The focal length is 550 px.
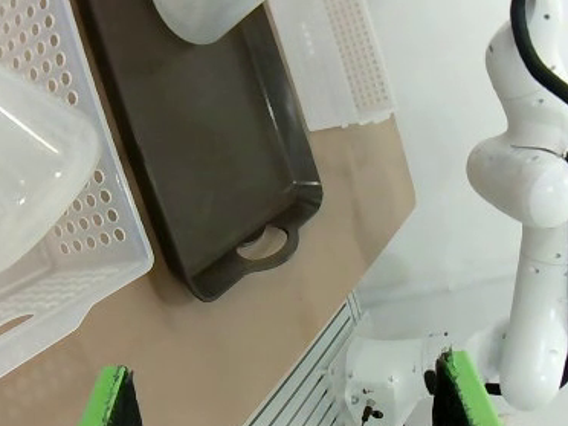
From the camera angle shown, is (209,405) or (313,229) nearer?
(209,405)

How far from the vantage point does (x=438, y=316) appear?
175.9 centimetres

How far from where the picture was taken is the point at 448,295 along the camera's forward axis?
173.1 cm

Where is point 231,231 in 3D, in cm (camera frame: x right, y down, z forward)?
(-5.0, 1.7, 52.1)

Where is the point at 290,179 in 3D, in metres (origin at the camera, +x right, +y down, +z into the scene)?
(0.008, -0.039, 0.644)

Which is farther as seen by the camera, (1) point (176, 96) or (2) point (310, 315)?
(2) point (310, 315)

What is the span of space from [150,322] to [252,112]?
28.3 centimetres

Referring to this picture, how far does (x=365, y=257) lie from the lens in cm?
83.3

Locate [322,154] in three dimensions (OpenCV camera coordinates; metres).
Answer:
(0.054, -0.079, 0.754)

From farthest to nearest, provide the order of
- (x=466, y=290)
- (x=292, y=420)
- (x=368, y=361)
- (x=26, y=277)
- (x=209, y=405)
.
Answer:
1. (x=466, y=290)
2. (x=368, y=361)
3. (x=292, y=420)
4. (x=209, y=405)
5. (x=26, y=277)

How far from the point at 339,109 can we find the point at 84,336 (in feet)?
1.492

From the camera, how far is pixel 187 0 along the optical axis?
0.465 meters

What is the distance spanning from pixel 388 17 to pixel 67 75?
143.0 centimetres

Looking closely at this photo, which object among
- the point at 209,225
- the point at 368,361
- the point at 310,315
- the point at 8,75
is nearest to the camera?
the point at 8,75

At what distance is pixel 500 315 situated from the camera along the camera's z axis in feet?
5.513

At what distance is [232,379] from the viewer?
480 millimetres

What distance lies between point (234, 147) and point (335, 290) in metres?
0.256

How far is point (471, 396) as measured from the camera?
12.5 centimetres

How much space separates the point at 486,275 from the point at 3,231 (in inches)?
64.79

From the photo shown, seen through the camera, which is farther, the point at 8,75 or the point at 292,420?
the point at 292,420

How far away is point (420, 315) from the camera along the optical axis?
5.852 ft

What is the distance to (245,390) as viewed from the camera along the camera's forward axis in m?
0.492

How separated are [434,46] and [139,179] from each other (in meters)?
1.328
